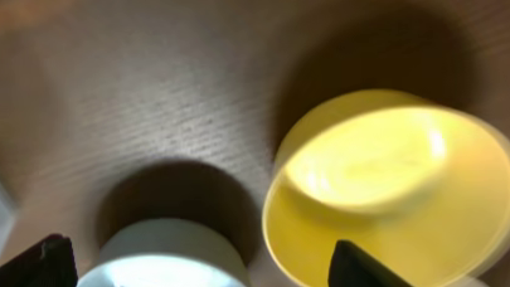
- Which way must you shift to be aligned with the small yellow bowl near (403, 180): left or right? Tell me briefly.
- Right, no doubt.
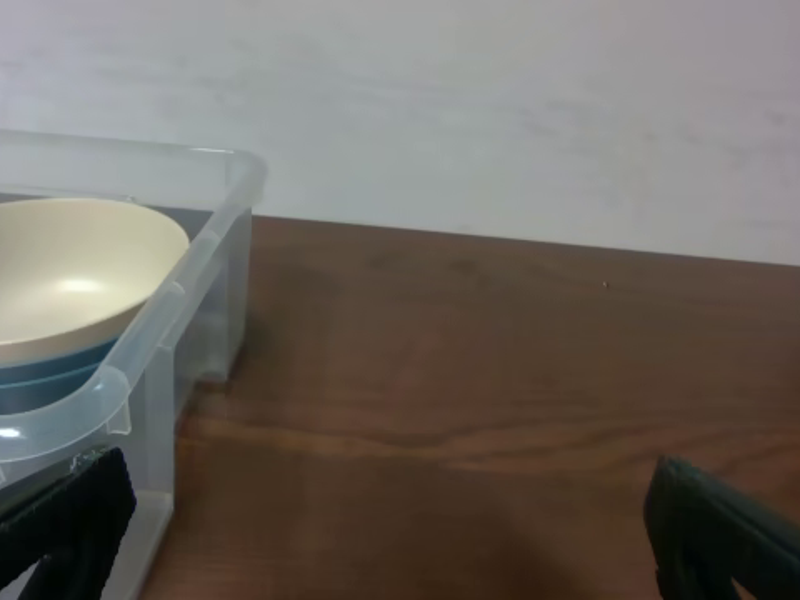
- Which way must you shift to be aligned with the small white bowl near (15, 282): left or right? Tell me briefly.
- Left, no doubt.
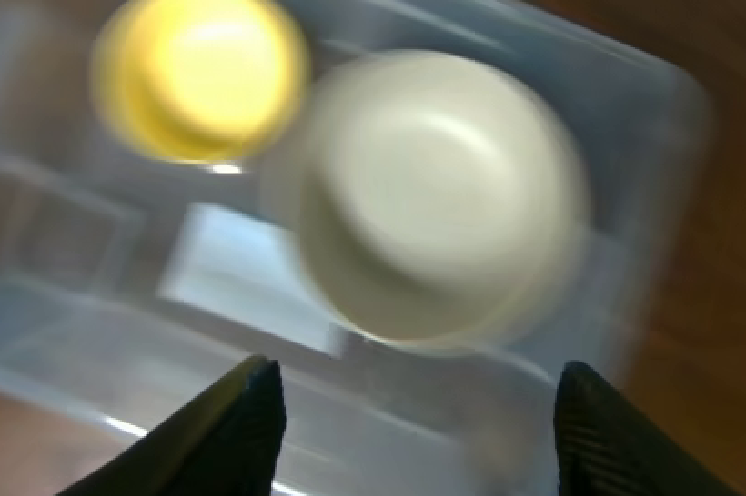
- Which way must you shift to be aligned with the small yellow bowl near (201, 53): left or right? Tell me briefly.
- Left, no doubt.
